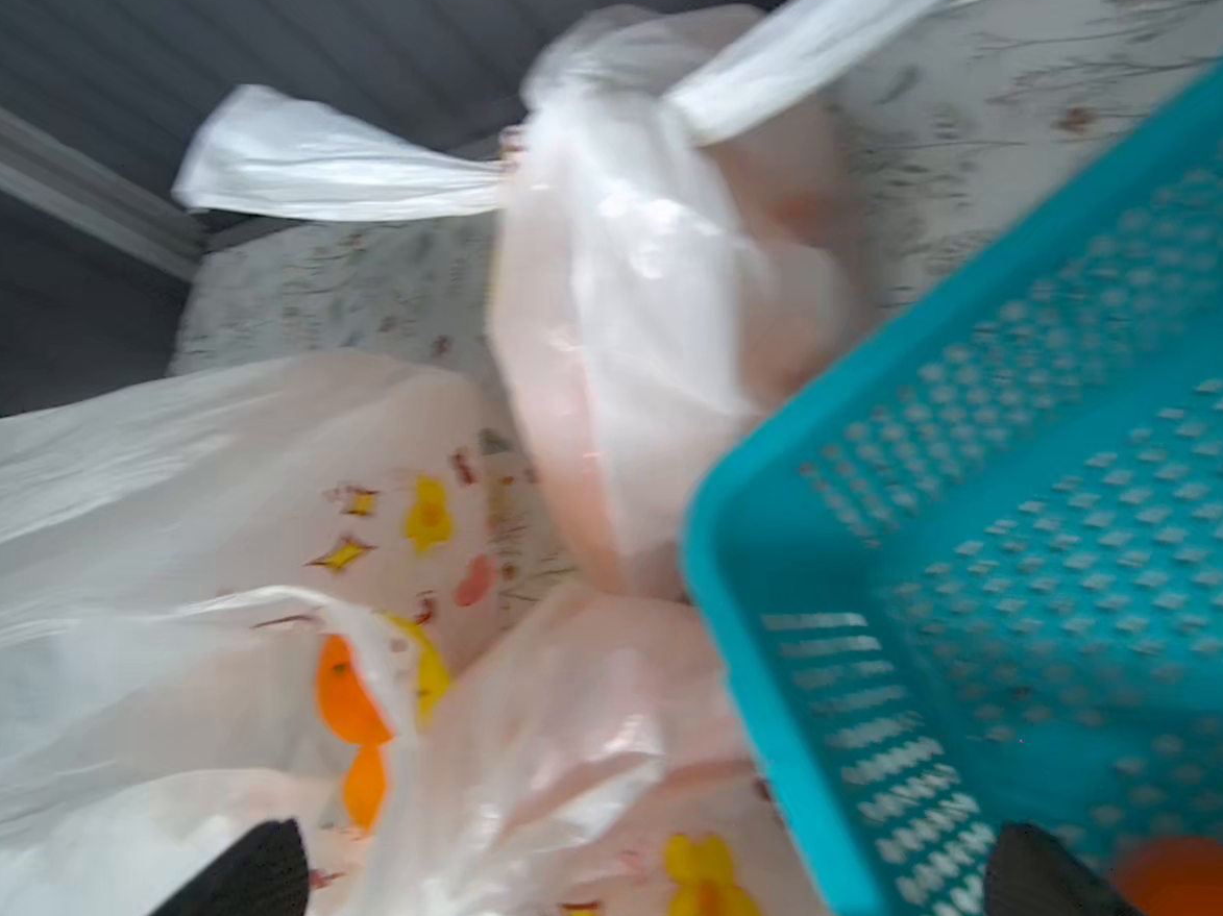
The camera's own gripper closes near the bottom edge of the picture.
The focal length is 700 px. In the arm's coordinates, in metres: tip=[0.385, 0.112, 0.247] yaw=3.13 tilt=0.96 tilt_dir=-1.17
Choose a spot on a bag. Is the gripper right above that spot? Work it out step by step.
Bag: at (673, 304)
Where the gripper would land: (902, 814)
Offset right in the image ≈ -0.046 m
Offset up in the image ≈ 0.153 m
Image right, in the arm's axes = (cos(yaw), sin(yaw)) = (cos(3.13), sin(3.13)) = (-1.000, 0.012)
Image up, in the arm's axes = (-sin(yaw), cos(yaw)) = (-0.012, -1.000)
Move = offset right · image right + offset up · image up = -0.046 · (-1.000, 0.012) + 0.153 · (-0.012, -1.000) = (0.044, -0.154) m
Target = tip + move = (0.385, 0.112) + (0.044, -0.154) = (0.429, -0.042) m
Distance to move = √(0.044² + (-0.154)²) = 0.160 m
Lined up (within 0.02 m)? 0.160 ≥ 0.02, so no
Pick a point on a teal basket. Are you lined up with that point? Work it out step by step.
Teal basket: at (1207, 539)
Where the gripper would land: (902, 814)
Offset right in the image ≈ 0.106 m
Offset up in the image ≈ 0.087 m
Image right, in the arm's axes = (cos(yaw), sin(yaw)) = (cos(3.13), sin(3.13)) = (-1.000, 0.012)
Image up, in the arm's axes = (-sin(yaw), cos(yaw)) = (-0.012, -1.000)
Move = offset right · image right + offset up · image up = 0.106 · (-1.000, 0.012) + 0.087 · (-0.012, -1.000) = (-0.107, -0.086) m
Target = tip + move = (0.385, 0.112) + (-0.107, -0.086) = (0.278, 0.026) m
Distance to move = √((-0.107)² + (-0.086)²) = 0.137 m
Lined up (within 0.02 m)? 0.137 ≥ 0.02, so no
